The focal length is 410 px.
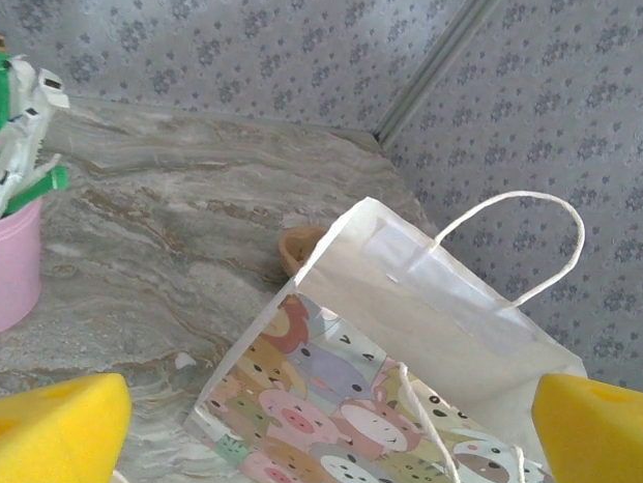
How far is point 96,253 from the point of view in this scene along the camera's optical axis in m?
0.461

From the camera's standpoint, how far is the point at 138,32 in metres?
0.581

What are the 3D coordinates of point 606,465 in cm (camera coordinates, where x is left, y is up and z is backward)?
(-5.0, -3.9, -7.0)

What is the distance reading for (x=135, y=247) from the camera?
1.605 ft

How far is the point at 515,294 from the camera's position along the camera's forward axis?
814 mm

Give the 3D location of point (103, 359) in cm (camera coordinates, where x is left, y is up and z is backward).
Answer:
(21.5, -11.6, -39.7)

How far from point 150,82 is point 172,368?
46.3 cm

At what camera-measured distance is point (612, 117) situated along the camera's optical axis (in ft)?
2.176

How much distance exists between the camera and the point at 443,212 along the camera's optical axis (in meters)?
0.931

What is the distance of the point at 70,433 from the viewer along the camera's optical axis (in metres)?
0.075

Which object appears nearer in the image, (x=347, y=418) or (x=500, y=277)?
(x=347, y=418)

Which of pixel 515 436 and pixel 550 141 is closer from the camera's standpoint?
pixel 515 436

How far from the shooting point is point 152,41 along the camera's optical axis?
600 mm

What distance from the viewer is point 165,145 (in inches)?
24.39

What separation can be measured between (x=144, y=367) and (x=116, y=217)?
197 millimetres

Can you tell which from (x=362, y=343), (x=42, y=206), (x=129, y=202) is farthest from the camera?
(x=129, y=202)

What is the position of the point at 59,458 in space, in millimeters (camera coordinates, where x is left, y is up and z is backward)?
(47, -39, -72)

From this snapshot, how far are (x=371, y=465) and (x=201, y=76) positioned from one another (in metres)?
0.636

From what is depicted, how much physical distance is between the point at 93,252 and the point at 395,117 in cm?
74.9

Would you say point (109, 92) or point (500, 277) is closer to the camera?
point (109, 92)

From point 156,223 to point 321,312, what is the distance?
38.1cm

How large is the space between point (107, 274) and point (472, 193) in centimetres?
71.7

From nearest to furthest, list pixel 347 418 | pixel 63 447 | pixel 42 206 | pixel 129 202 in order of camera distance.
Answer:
pixel 63 447
pixel 347 418
pixel 42 206
pixel 129 202
